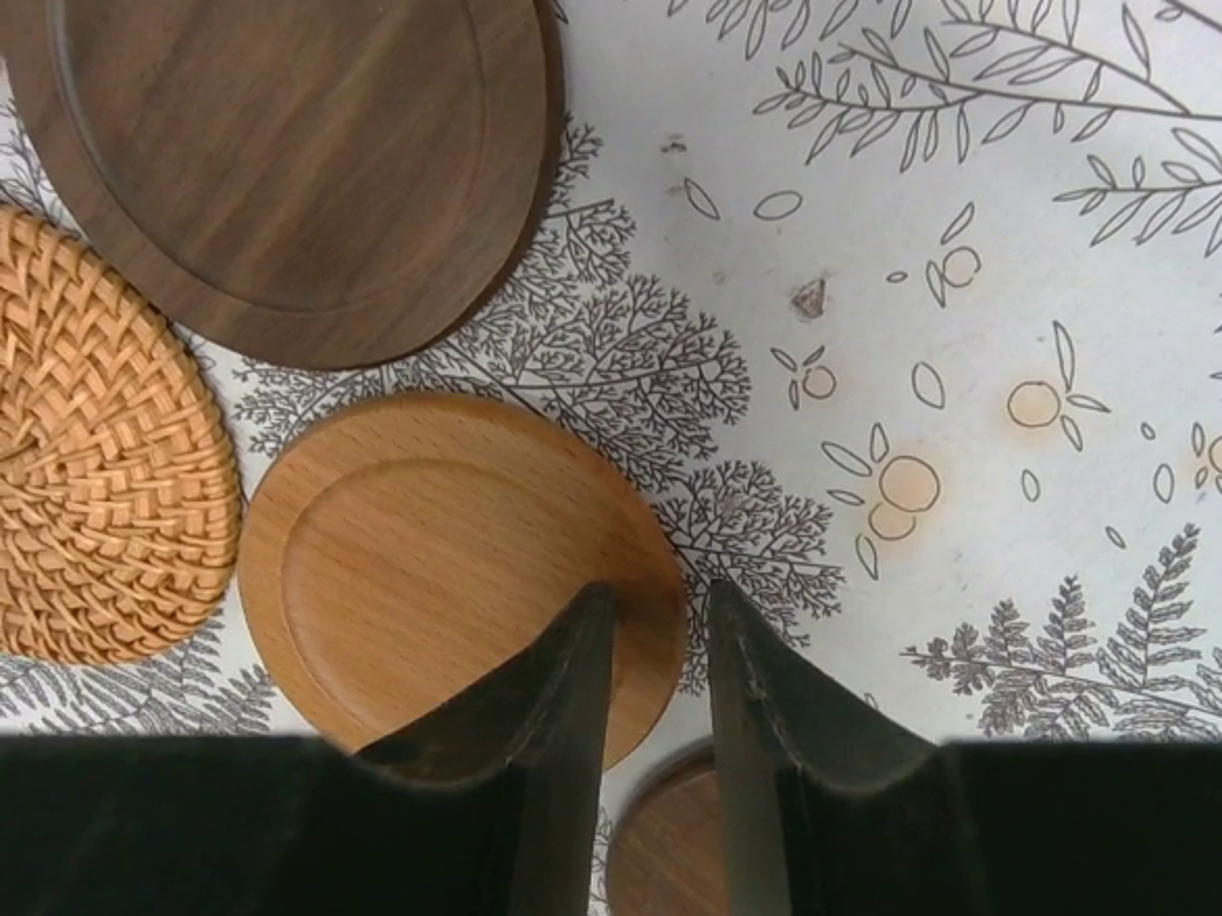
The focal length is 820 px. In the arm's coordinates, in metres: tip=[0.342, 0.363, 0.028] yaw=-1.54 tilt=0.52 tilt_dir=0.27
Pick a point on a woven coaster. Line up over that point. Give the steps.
Woven coaster: pixel (117, 463)
Going straight down, the gripper lands at: (661, 594)
Gap right in the picture ≈ -0.105 m
Gap up in the picture ≈ 0.021 m
Picture right, in the arm's axes = (cos(yaw), sin(yaw)) = (cos(-1.54), sin(-1.54)) = (0.031, -1.000)
Picture up, in the arm's axes = (-sin(yaw), cos(yaw)) = (1.000, 0.031)
Move = gap right · picture right + gap up · picture up = -0.105 · (0.031, -1.000) + 0.021 · (1.000, 0.031) = (0.018, 0.106) m
Target = tip + move = (0.342, 0.363) + (0.018, 0.106) = (0.360, 0.469) m
Distance to move = √(0.018² + 0.106²) = 0.108 m
Lined up before moving (within 0.02 m)? 0.108 ≥ 0.02, so no
